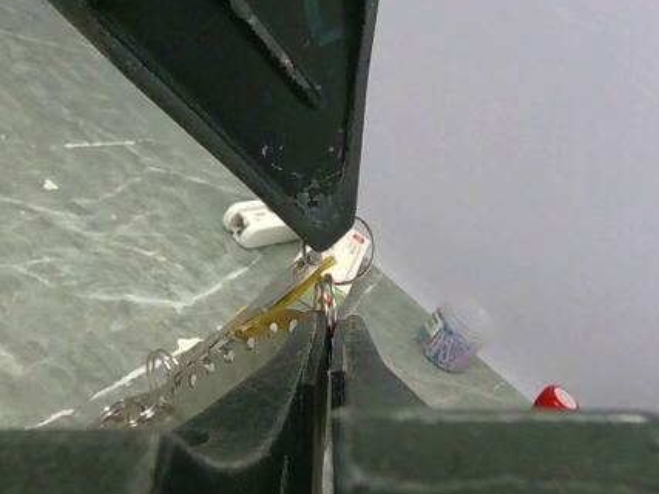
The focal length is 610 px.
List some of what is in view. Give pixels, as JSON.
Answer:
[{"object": "brass-yellow key", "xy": [278, 309]}, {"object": "pale silvery key", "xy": [195, 372]}]

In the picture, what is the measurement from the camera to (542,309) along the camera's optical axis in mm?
631

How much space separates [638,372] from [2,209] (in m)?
0.588

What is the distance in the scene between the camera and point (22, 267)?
41.2 centimetres

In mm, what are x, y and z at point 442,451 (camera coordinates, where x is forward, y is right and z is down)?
(33, 6, 11)

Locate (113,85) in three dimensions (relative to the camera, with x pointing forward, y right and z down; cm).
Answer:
(67.9, -23.8, -17.7)

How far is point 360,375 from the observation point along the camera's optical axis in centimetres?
9.9

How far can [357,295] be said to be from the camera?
608mm

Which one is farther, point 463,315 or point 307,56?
point 463,315

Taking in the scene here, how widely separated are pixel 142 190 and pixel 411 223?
0.291m

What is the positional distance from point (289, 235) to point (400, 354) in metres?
0.157

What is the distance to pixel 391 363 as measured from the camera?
0.546m

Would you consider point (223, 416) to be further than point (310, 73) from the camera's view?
No

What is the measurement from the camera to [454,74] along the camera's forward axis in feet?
2.034

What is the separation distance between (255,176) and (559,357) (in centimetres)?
57.6

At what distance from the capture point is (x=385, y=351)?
21.94 inches

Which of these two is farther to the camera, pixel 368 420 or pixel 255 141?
pixel 255 141

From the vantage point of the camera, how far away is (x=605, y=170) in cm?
57.0
